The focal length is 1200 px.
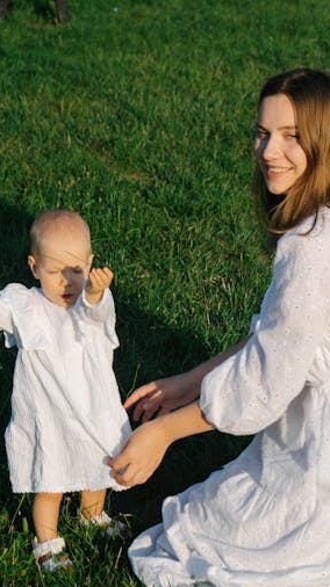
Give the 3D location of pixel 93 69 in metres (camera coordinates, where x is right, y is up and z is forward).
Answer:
(-0.47, 1.47, 7.83)

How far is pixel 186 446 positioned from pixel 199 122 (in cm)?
338

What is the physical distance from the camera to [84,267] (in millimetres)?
3242

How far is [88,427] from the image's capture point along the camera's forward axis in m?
3.22

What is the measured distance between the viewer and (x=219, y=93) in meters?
7.33

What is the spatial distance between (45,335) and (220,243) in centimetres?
212

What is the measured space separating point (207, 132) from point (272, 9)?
11.7ft

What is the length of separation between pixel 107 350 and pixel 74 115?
3.77m

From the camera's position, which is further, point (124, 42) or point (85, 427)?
point (124, 42)

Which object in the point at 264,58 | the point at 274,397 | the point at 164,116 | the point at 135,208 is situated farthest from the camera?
the point at 264,58

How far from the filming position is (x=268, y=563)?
9.70ft

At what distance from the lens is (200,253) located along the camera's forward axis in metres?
5.07

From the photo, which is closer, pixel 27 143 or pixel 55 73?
pixel 27 143

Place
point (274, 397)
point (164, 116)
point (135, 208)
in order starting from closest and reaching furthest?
point (274, 397) < point (135, 208) < point (164, 116)

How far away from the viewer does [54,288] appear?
10.6 ft

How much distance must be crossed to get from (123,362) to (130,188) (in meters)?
1.70

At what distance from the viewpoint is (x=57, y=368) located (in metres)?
3.21

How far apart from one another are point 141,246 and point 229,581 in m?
2.39

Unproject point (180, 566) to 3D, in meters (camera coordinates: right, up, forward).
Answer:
(0.04, -0.69, 3.02)

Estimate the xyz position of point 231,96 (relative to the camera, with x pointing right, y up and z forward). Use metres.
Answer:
(0.41, 1.21, 7.33)

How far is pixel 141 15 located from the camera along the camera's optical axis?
31.6 feet

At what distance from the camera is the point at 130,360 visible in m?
4.22

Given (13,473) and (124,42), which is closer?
(13,473)
